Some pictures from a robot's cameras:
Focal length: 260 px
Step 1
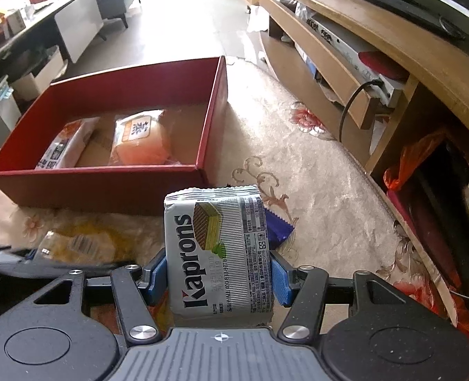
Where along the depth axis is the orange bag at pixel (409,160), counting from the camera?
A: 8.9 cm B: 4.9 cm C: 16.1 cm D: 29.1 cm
D

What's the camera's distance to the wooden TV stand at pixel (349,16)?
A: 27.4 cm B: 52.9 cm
A

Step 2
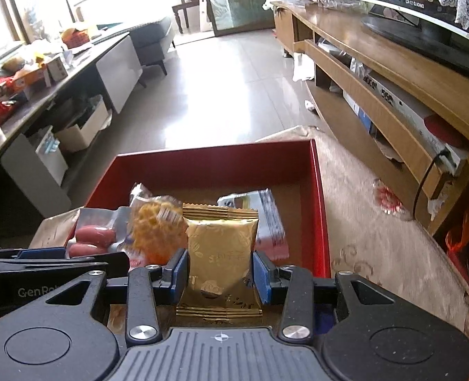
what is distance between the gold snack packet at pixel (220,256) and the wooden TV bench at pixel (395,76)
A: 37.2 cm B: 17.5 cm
A

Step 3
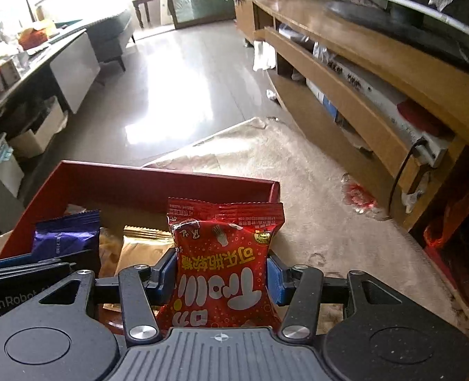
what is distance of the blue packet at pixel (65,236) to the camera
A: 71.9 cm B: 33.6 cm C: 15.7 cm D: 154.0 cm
C

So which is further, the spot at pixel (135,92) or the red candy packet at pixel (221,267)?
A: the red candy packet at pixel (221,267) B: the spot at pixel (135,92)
B

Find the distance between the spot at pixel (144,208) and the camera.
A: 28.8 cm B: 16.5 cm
A

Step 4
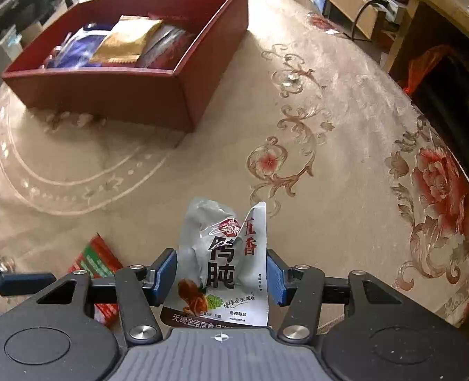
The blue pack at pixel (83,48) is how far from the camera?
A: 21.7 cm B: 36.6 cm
A

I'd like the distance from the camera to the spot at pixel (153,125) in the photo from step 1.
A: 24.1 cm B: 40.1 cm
A

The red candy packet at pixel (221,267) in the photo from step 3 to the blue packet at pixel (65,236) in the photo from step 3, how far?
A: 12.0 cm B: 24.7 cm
A

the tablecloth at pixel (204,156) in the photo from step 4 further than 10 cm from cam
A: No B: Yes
B

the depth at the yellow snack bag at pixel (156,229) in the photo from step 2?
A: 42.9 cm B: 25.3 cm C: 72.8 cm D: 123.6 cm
B

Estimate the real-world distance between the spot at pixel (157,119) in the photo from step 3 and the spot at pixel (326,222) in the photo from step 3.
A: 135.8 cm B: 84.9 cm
B

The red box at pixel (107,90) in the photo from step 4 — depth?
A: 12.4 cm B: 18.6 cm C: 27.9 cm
B

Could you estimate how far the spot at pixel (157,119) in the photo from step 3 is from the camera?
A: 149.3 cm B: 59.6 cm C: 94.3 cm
C

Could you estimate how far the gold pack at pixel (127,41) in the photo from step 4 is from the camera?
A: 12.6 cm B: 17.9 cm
B

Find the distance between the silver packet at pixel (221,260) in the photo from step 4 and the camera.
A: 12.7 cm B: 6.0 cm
A

